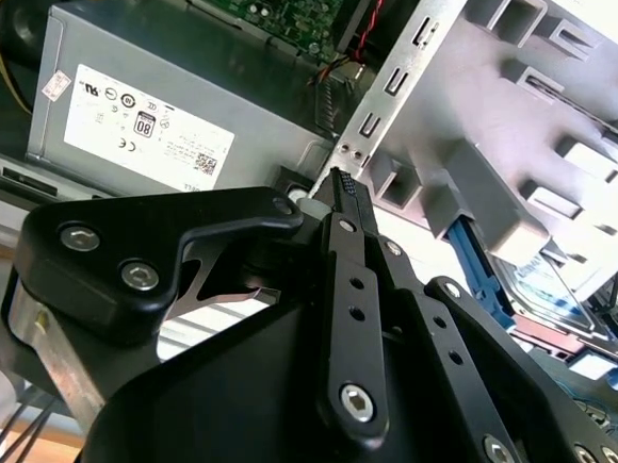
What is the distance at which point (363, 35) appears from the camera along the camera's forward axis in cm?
18.0

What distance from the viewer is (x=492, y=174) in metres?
0.304

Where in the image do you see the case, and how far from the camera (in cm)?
(399, 89), 18.0 cm

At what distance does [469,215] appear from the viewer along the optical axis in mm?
359

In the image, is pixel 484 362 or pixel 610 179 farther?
pixel 610 179

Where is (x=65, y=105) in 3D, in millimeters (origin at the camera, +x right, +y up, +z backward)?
(-117, 61, -202)

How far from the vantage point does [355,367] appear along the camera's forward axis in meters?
0.070

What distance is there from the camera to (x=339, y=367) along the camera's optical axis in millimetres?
69

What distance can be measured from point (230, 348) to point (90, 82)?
0.176 m

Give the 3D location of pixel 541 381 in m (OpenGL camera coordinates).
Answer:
(0.050, -0.032, -0.090)

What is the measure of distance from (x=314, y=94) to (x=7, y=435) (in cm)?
50.9

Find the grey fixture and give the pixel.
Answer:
(526, 111)

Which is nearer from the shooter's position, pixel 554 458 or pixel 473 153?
pixel 554 458

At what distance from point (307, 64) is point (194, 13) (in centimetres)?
8.9

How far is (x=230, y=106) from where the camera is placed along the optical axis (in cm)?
20.0

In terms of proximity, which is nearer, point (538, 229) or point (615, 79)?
point (538, 229)

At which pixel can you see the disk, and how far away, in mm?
(553,292), 321 mm

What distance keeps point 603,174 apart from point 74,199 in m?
0.411

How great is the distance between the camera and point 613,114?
345 mm

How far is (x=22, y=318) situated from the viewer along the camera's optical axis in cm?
7.9

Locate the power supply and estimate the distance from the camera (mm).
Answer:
(176, 89), 197 mm
